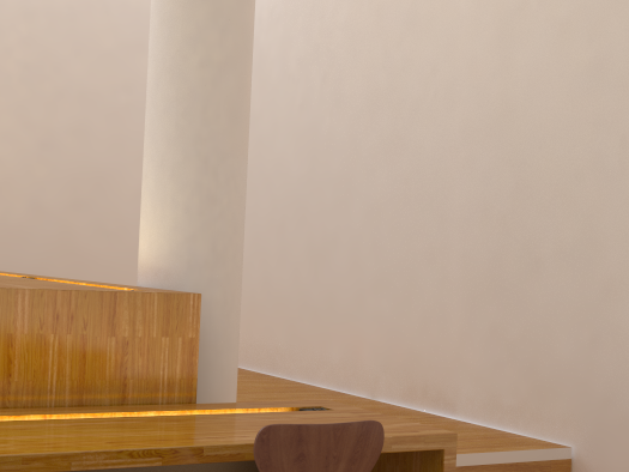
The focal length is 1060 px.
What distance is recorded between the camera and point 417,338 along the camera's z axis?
18.2ft

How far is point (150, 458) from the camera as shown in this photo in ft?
9.05

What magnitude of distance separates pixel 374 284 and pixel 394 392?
2.03 ft

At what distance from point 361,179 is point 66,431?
3.42 m

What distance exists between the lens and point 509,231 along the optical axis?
4987 mm

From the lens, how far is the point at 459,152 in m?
5.34

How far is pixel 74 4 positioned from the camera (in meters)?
7.20

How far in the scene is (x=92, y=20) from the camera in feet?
23.8

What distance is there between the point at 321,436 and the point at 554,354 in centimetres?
222

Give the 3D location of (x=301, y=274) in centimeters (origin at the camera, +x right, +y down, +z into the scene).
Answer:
(-8, 24, 664)

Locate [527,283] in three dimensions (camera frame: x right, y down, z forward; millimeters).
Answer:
(973, 216, 4860)

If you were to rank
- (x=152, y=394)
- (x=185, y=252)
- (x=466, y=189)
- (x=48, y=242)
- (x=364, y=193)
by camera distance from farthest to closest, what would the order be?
(x=48, y=242)
(x=364, y=193)
(x=466, y=189)
(x=185, y=252)
(x=152, y=394)

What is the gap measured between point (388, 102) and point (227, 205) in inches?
77.1

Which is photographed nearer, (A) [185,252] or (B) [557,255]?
(A) [185,252]

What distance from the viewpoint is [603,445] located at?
4.42m

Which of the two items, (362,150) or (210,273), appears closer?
(210,273)

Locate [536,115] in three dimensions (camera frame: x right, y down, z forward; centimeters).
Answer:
(101, -55, 488)

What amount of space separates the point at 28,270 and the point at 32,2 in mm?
1778

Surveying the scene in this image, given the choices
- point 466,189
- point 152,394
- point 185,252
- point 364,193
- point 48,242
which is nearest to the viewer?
point 152,394

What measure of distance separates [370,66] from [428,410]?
198cm

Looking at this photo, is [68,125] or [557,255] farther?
[68,125]

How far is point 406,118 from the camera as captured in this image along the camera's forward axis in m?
5.75

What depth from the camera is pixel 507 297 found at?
4977 mm
